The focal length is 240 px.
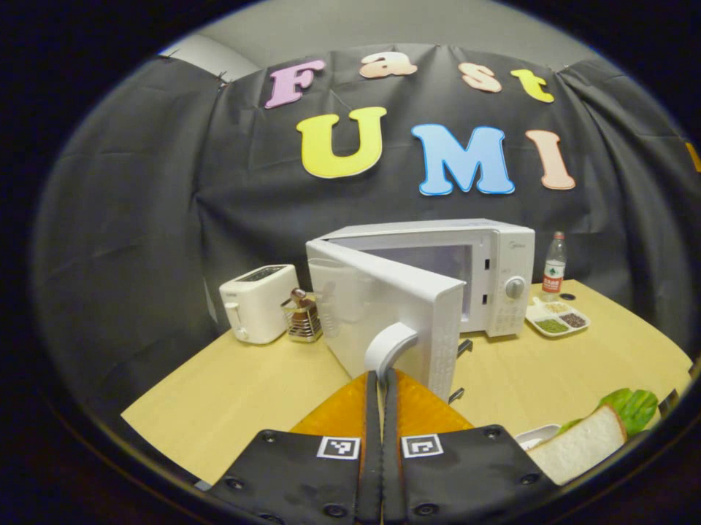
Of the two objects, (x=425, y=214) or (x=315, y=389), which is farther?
(x=425, y=214)

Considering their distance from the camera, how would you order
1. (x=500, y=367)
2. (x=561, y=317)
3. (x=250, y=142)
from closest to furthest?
(x=500, y=367) → (x=561, y=317) → (x=250, y=142)

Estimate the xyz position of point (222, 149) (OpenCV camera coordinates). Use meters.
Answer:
(-0.593, -0.568, 0.819)

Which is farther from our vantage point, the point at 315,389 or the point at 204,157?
the point at 204,157

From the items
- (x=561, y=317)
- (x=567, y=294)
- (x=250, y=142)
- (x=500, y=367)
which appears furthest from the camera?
(x=250, y=142)

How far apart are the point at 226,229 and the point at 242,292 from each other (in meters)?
0.488

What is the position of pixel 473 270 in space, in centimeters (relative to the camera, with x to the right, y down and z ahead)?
(23.4, 1.8, 40.1)

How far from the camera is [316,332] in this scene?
0.567m

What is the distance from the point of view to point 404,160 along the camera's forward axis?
719 mm

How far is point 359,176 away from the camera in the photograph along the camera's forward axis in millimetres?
753

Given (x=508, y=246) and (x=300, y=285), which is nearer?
(x=508, y=246)

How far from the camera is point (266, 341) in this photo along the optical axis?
0.550m

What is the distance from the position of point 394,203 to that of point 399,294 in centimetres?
66.3

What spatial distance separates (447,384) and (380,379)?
69mm

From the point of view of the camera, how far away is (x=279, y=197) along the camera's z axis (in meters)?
0.809

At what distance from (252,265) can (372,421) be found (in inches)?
35.42

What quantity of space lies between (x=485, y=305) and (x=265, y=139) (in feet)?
3.264

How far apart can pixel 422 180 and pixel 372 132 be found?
0.895 ft

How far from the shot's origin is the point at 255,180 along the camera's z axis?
0.812m

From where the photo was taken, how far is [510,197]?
666 mm

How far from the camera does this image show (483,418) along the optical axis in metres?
0.226

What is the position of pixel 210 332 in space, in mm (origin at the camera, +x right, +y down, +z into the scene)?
(-641, 347, 875)

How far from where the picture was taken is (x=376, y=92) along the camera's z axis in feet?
2.249
